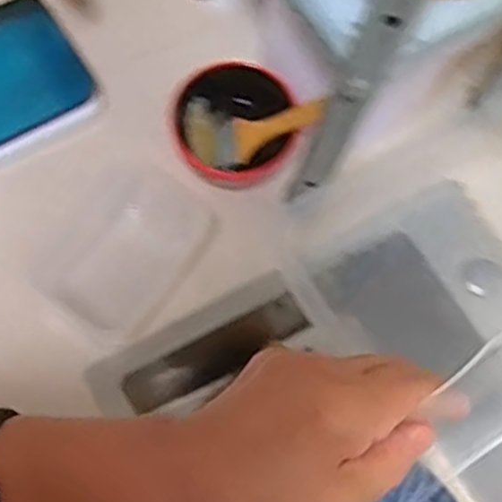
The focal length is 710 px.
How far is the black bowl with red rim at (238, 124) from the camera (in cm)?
64.7
